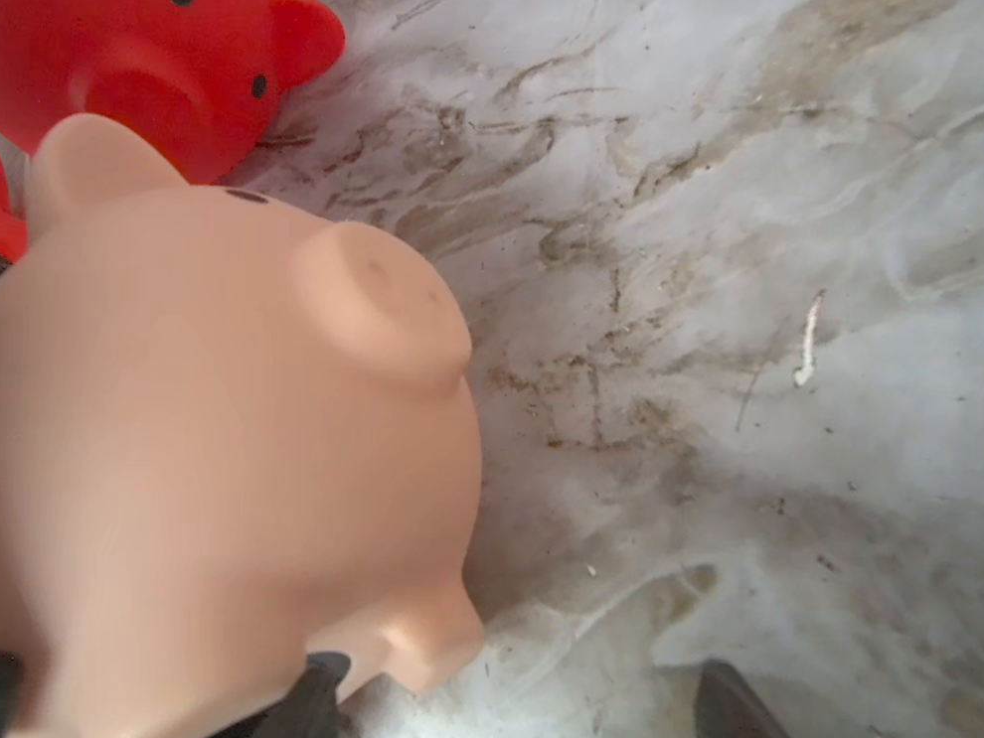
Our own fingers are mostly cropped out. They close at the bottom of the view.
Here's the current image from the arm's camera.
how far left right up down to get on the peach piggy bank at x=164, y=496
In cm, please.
Slide 4.7 centimeters left and 3.0 centimeters up.

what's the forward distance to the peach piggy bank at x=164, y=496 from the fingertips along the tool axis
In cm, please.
Something like 0.6 centimeters.

